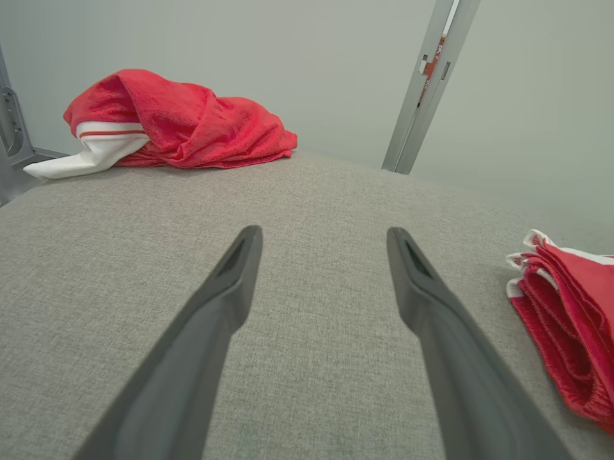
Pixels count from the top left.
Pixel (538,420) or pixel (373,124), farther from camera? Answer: Pixel (373,124)
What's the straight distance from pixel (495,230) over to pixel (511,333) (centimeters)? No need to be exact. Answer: 15cm
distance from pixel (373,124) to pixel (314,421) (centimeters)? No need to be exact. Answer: 66cm
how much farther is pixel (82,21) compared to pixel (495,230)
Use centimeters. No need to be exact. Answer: 31cm
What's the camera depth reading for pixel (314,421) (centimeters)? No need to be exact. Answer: 17cm
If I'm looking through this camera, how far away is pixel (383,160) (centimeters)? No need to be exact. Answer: 76cm
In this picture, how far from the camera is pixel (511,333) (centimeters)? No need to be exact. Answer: 23cm
